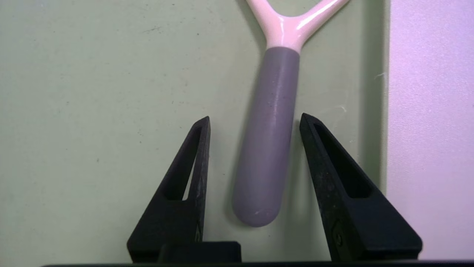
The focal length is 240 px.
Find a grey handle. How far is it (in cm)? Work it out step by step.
Pixel: (259, 186)
Edges: (251, 226), (285, 48)
Size in pixels = √((285 − 251)² + (226 − 48)²) = 181 px
Real size ≈ 8.9 cm
Depth = focal length × real size ÷ size in pixels = 240 × 8.9 ÷ 181 = 11.8 cm
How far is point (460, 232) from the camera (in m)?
0.134
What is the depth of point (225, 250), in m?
0.062
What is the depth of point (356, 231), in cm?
6.8
